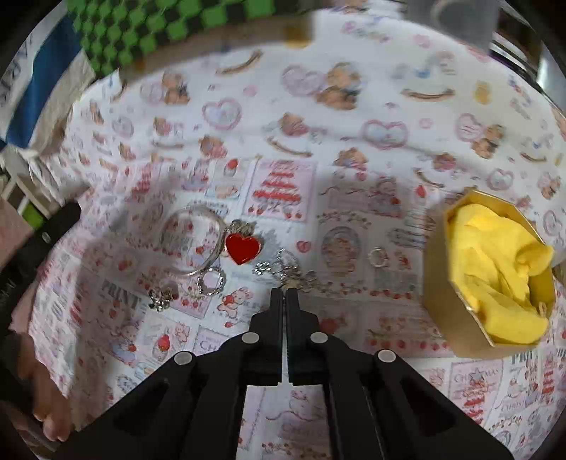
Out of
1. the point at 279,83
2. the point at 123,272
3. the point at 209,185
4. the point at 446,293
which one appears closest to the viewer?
the point at 446,293

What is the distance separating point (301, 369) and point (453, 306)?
9.6 centimetres

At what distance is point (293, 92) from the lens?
129mm

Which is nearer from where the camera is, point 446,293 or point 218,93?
point 446,293

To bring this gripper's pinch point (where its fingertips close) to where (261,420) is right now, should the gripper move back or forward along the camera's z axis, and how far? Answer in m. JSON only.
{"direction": "back", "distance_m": 0.034}

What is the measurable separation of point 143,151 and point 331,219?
229mm

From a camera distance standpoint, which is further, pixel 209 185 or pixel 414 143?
pixel 209 185

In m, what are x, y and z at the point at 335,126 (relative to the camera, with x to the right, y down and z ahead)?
(0.040, -0.086, 0.148)

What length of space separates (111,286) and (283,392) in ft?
0.551

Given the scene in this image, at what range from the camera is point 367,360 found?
0.198ft

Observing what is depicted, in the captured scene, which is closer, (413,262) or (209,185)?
(413,262)

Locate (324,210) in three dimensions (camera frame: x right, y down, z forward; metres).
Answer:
(0.033, -0.022, 0.168)

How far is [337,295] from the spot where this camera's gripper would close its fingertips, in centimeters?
3.4

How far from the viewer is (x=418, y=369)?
9.9cm

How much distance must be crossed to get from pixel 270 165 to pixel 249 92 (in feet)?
0.229

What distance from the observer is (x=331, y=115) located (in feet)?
0.458

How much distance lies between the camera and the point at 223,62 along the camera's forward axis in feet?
0.370

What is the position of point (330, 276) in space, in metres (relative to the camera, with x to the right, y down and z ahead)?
(0.032, 0.025, 0.142)

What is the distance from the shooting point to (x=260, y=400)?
0.103 m

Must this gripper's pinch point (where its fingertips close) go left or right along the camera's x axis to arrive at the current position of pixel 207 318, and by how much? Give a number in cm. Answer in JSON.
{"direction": "left", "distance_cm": 5.3}

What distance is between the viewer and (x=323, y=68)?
4.24 inches

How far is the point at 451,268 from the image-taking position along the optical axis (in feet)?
0.312

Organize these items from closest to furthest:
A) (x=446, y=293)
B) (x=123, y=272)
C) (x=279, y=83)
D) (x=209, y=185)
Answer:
(x=446, y=293) < (x=279, y=83) < (x=123, y=272) < (x=209, y=185)

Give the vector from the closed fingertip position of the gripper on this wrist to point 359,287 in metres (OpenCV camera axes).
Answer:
(0.049, -0.004, 0.006)

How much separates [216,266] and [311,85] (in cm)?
14.8

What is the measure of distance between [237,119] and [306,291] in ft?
0.482

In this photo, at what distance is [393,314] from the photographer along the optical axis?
12.2 centimetres
